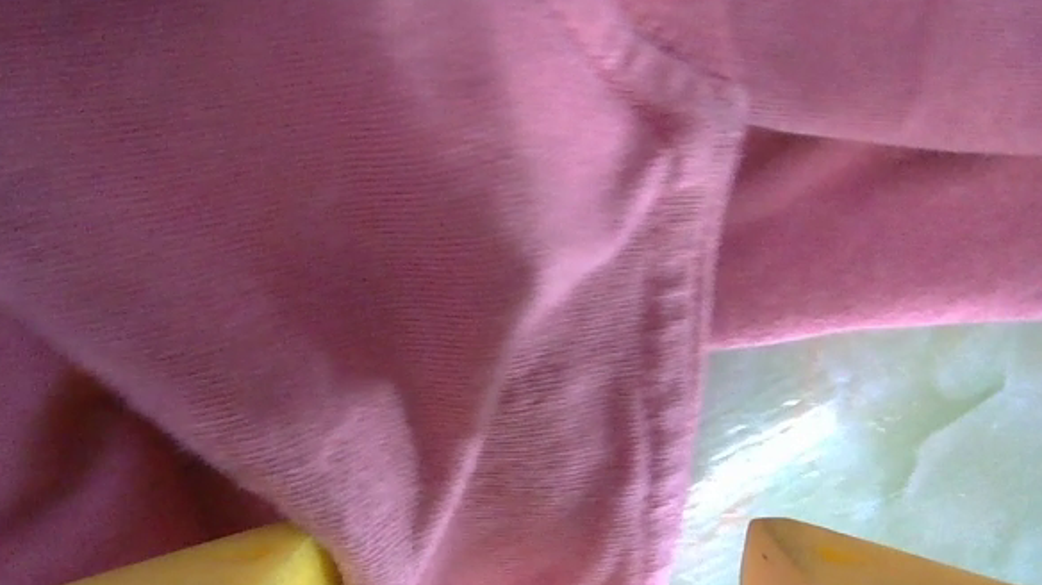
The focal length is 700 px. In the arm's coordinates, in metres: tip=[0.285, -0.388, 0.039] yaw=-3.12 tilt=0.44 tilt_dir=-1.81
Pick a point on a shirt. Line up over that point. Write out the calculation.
Shirt: at (409, 220)
Where the gripper would land: (535, 489)
Error right in the picture ~ -0.017 m
Error up in the picture ~ 0.039 m
Picture right, in the arm's axes = (cos(yaw), sin(yaw)) = (cos(-3.12), sin(-3.12)) = (-1.000, -0.022)
Picture up, in the arm's axes = (-sin(yaw), cos(yaw)) = (0.022, -1.000)
Move = error right * picture right + error up * picture up = -0.017 * (-1.000, -0.022) + 0.039 * (0.022, -1.000) = (0.018, -0.039) m
Target = tip + move = (0.285, -0.388) + (0.018, -0.039) = (0.303, -0.427) m
Distance to move = sqrt(0.018**2 + (-0.039)**2) = 0.043 m
Lined up already (within 0.02 m)? 0.043 >= 0.02, so no
